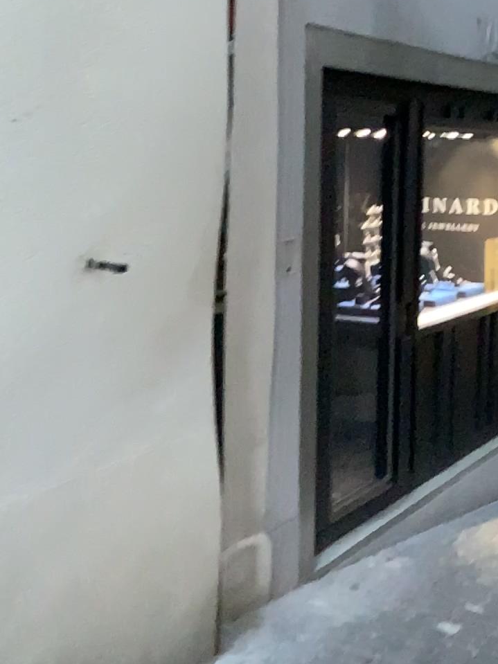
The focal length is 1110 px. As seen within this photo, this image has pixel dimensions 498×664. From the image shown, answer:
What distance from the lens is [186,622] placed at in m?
3.47

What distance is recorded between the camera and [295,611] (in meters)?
4.30

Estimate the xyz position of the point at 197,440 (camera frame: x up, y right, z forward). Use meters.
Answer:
(-0.33, -0.16, 3.39)

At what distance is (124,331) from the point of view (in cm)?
300

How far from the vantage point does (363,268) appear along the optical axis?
487cm

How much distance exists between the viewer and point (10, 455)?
269 cm

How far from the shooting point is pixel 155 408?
10.4 ft

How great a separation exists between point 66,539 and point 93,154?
0.98 meters

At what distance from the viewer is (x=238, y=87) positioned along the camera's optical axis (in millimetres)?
3755

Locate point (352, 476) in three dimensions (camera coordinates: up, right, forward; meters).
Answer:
(-0.65, 0.47, 5.02)

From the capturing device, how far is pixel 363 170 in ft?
15.9

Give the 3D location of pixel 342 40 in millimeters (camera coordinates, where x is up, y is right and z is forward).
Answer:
(1182, 378, 4442)

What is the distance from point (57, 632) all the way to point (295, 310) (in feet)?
5.80

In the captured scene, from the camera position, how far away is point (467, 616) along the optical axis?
4357 mm
